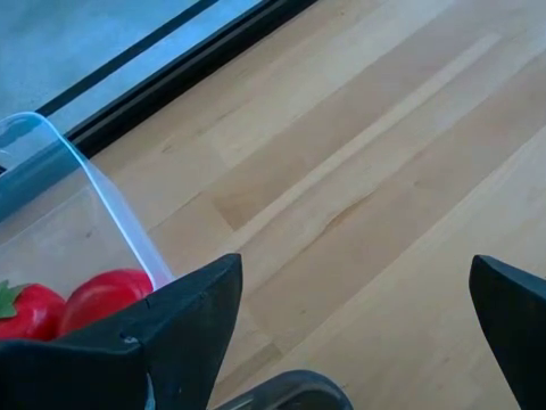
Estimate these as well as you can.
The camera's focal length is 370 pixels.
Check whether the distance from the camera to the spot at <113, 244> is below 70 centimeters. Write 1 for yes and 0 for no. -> 1
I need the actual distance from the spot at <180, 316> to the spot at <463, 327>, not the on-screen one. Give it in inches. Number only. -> 8.5
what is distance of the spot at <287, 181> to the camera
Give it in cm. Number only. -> 29.6
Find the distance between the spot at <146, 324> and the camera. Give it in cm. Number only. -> 7.0
